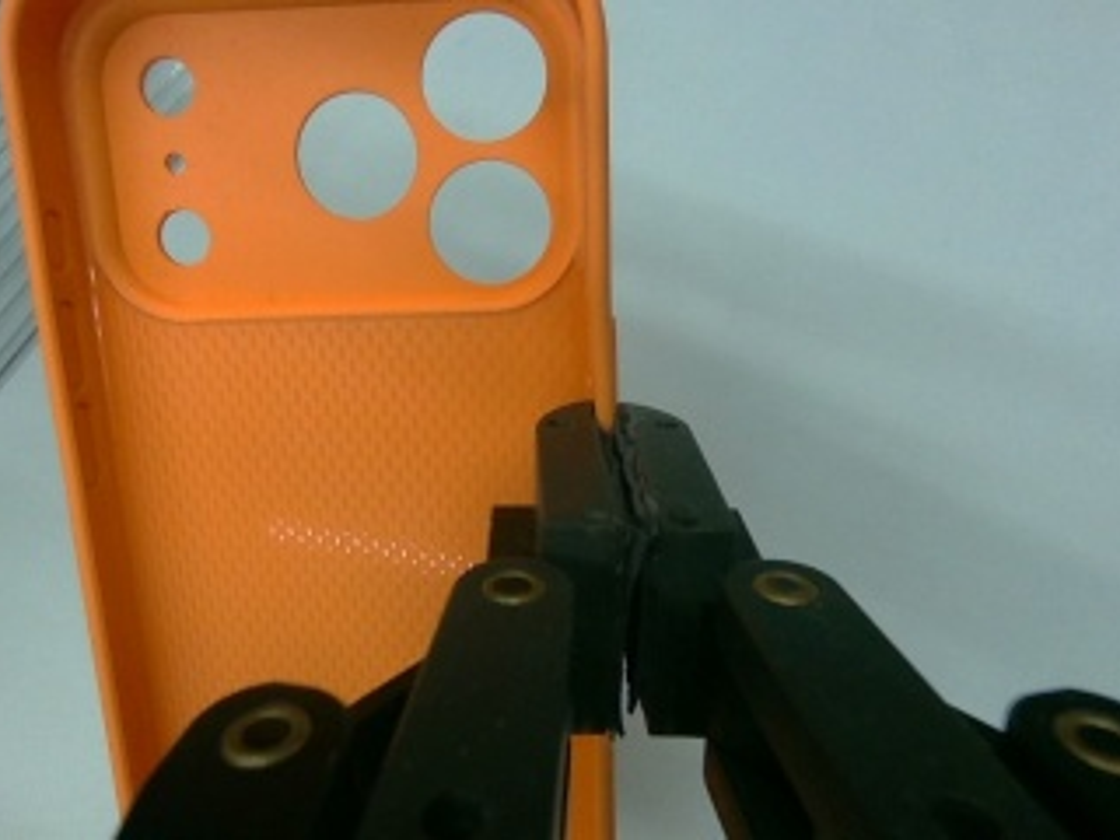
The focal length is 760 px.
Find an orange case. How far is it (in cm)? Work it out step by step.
Position in the image: (302, 386)
Opposite edges: (54, 402), (613, 385)
Size in pixels = √((613 - 54)² + (402 - 385)²) = 559 px
Real size ≈ 6.5 cm
Depth = focal length × real size / size in pixels = 760 × 6.5 / 559 = 8.8 cm
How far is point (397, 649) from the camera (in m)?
0.101
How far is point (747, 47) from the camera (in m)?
0.239
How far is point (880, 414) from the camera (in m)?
0.198
